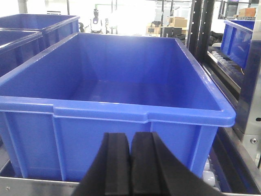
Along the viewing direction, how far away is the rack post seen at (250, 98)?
0.41 meters

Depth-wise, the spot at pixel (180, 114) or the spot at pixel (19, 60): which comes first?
the spot at pixel (180, 114)

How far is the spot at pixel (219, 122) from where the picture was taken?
0.26 meters

